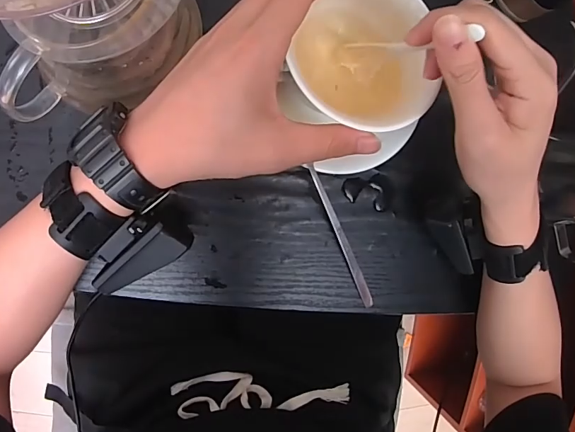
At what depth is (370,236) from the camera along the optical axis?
1.096ft

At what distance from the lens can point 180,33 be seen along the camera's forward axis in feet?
0.79

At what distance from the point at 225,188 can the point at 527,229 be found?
0.21 meters

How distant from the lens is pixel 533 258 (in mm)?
259

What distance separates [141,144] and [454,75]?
16.2 cm

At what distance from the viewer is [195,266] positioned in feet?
1.01

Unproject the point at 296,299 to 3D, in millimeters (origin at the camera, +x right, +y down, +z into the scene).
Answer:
(8, 62, 326)

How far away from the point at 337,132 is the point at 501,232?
0.403ft

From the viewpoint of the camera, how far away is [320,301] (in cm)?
32.9

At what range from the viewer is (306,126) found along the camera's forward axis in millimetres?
230

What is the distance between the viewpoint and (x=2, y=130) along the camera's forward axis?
0.27 metres

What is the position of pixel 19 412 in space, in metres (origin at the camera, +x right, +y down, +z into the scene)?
(-0.691, 0.554, 0.932)

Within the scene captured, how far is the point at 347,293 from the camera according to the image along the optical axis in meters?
0.33

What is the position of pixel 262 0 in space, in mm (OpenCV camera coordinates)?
(-8, -111, 207)

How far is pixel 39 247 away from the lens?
0.22 meters
